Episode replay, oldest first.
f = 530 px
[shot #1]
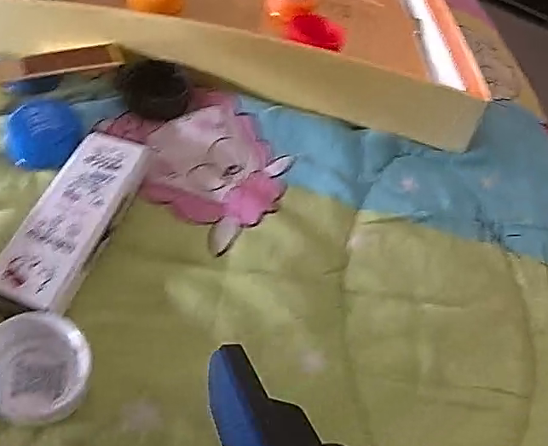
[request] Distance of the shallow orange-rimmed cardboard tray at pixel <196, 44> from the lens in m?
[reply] roughly 0.213 m
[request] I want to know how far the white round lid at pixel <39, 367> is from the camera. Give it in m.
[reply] roughly 0.131 m
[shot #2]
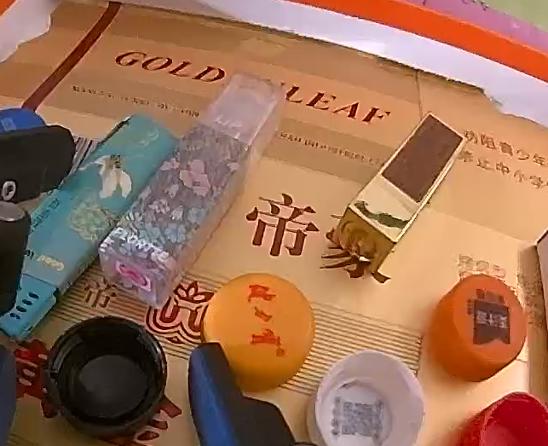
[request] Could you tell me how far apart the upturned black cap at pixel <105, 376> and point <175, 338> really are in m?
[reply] roughly 0.022 m
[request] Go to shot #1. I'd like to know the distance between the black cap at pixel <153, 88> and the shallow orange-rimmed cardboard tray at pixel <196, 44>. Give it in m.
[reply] roughly 0.027 m
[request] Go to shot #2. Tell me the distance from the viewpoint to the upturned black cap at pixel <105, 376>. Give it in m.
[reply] roughly 0.125 m
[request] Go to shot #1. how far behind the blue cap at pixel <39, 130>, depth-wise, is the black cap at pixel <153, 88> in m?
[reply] roughly 0.038 m
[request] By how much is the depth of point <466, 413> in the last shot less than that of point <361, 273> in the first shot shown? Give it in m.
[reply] 0.044 m
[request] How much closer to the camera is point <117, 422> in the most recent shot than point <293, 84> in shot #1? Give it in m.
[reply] 0.110 m
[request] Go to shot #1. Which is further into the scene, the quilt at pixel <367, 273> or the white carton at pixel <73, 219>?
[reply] the quilt
